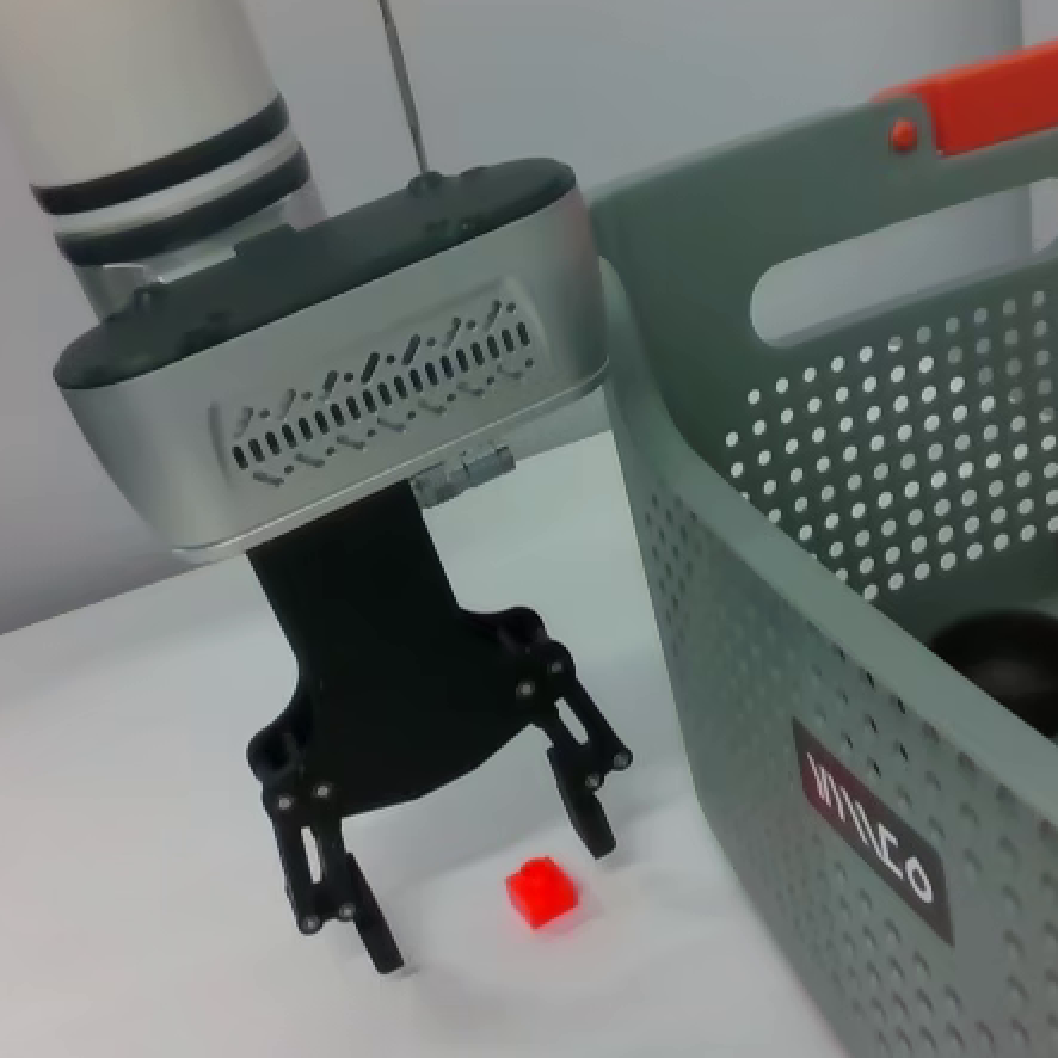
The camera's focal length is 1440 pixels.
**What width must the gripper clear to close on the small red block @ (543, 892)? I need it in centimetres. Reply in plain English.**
Around 1.7 centimetres across.

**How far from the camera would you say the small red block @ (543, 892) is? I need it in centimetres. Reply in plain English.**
The camera is 42.3 centimetres from the small red block @ (543, 892).

